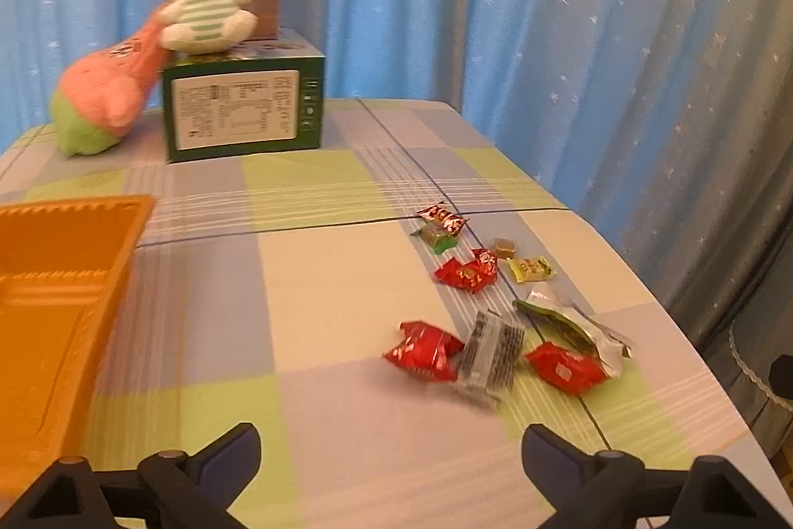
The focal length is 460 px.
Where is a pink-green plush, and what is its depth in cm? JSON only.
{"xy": [102, 93], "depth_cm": 45.6}
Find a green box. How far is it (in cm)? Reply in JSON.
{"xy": [244, 106], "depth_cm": 49.9}
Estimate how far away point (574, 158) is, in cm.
94.5
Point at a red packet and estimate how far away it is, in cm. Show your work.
Pixel: (423, 350)
Edges: (414, 376), (438, 327)
Size in pixels = sqrt((438 - 414)**2 + (376 - 327)**2) = 55 px
True size ~ 3.9 cm
Distance from the camera = focal length * true size / size in pixels = 460 * 3.9 / 55 = 32.6 cm
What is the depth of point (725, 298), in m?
1.118
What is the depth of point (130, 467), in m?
0.244
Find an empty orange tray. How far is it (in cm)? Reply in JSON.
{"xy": [4, 322], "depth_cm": 29.7}
